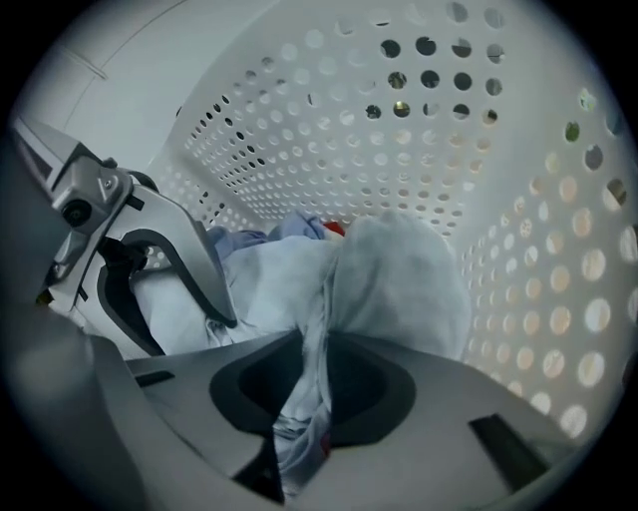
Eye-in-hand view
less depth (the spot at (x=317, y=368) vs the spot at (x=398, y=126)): The spot at (x=398, y=126)
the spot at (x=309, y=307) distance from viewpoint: 11 centimetres
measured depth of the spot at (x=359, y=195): 14 centimetres
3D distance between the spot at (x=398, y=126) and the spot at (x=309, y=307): 14 centimetres
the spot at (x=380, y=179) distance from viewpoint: 11 centimetres
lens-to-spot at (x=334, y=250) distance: 13 centimetres
